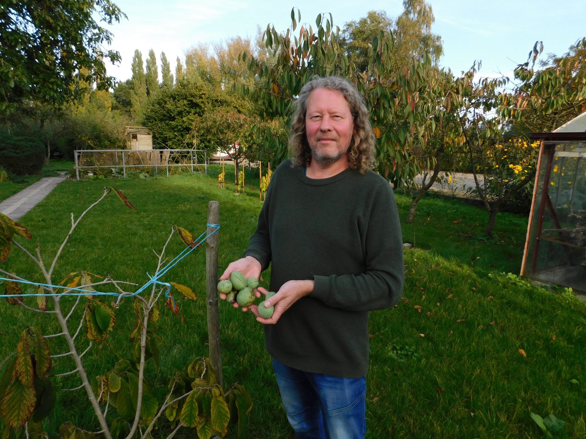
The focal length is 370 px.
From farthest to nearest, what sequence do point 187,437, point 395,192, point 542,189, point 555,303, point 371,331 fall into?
point 395,192
point 542,189
point 555,303
point 371,331
point 187,437

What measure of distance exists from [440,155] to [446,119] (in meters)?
0.92

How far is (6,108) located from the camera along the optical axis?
9.23 meters

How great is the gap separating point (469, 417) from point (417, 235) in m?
5.33

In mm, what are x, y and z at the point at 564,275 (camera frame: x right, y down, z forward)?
(3683, 759, 5055)

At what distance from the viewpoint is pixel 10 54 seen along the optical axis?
8.63 m

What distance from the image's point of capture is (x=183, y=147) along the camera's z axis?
85.7 ft

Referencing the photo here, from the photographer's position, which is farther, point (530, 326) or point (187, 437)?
point (530, 326)

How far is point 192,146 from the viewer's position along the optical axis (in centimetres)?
2566

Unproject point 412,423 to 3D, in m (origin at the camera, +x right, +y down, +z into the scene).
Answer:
(0.81, 1.39, 2.53)

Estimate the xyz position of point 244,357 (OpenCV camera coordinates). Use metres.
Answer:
(-0.42, 1.18, 3.19)

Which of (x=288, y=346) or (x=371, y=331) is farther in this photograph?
(x=371, y=331)

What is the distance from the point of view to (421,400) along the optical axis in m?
2.75

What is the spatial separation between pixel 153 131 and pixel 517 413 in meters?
27.3

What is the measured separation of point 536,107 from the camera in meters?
6.43

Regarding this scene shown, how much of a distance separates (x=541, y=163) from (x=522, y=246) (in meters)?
2.43

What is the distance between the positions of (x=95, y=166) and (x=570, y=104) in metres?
18.3

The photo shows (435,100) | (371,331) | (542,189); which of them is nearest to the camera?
(371,331)

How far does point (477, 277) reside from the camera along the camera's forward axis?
5234mm

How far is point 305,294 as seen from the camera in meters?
1.59

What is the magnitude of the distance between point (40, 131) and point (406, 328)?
1061 inches

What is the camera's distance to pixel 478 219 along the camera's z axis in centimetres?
975

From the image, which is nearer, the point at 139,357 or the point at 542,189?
the point at 139,357
